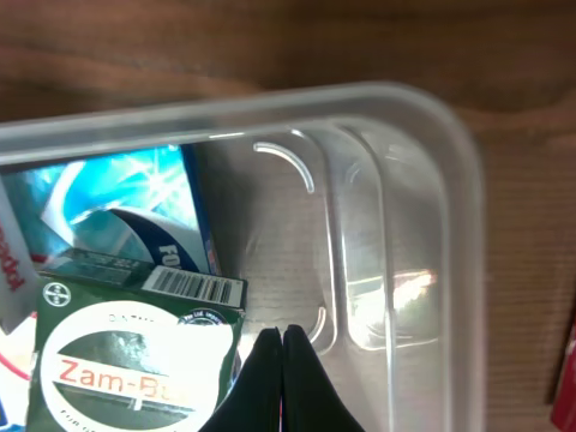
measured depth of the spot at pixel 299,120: 16.0 cm
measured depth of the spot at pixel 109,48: 14.8 cm
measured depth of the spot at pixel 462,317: 19.1 cm
